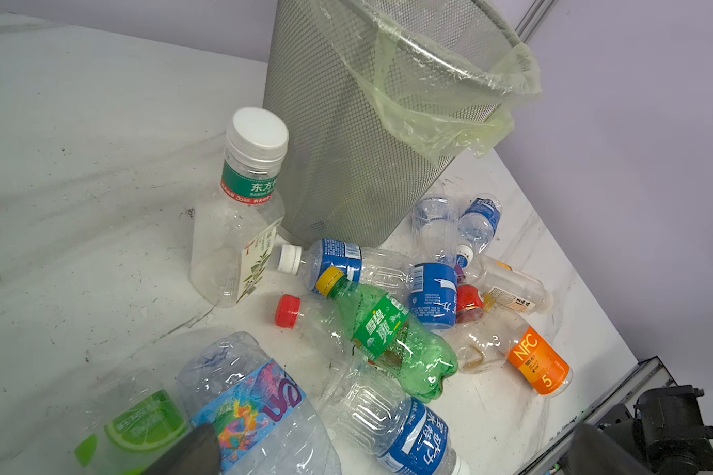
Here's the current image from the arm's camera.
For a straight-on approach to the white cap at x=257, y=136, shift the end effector 94 mm to the left and 44 mm up.
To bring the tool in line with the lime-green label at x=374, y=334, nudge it left.
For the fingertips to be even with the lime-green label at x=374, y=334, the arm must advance 203 mm.
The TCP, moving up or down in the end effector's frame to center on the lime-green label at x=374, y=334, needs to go 133 mm down.
